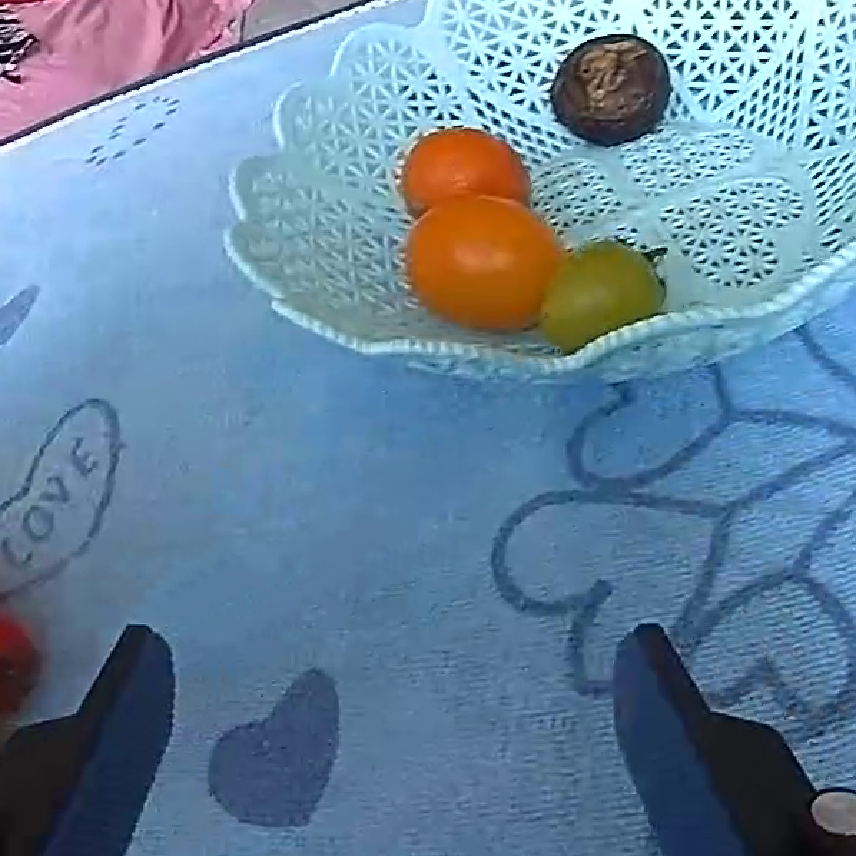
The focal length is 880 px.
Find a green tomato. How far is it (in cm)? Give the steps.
Location: (606, 287)
Opposite edges: (540, 316), (652, 266)
Apparent size = sqrt((652 - 540)^2 + (316 - 266)^2) = 123 px
Actual size ≈ 3.0 cm
Distance from the camera = focal length * actual size / apparent size = 880 * 3.0 / 123 = 21.5 cm
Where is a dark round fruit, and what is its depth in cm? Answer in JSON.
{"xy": [613, 88], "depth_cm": 26.4}
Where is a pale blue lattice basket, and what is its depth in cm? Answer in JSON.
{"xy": [836, 80], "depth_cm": 23.3}
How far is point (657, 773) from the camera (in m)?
0.10
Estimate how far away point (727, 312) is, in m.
0.14
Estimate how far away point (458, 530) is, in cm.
20.7
